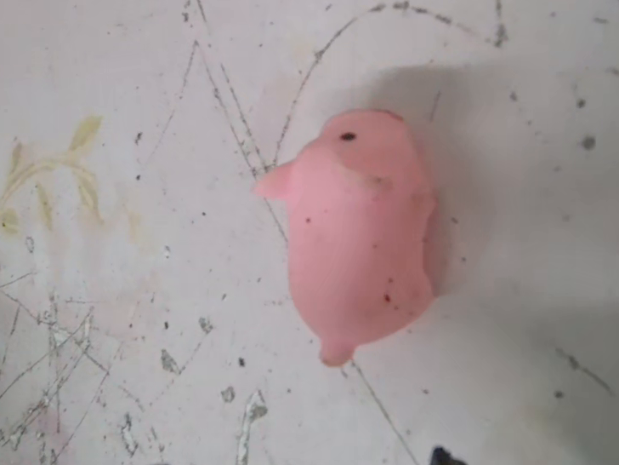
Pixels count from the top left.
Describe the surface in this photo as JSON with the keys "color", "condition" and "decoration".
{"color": "off-white", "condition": "scratched and worn", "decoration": "faded yellowish leaf pattern"}
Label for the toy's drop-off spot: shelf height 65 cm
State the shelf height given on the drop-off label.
The shelf height on the label is 65 cm.
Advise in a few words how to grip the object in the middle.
Gently, around the middle of its body.
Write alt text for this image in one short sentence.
A small pink pig-like toy with specks of dirt lies on a scratched, pale surface.
Using depth, how far is the point at (191, 175) from the loose pig located at (357, 237) (inches)? Round it.
4 inches
Compute the norm of the vector from the point at (417, 25) to the point at (489, 91). [inches] Round it.
1 inch
